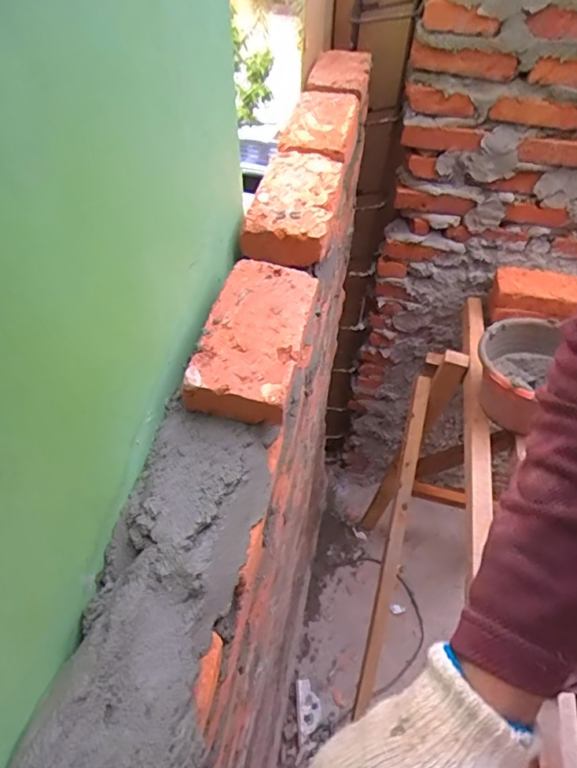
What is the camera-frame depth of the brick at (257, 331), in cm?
53.7
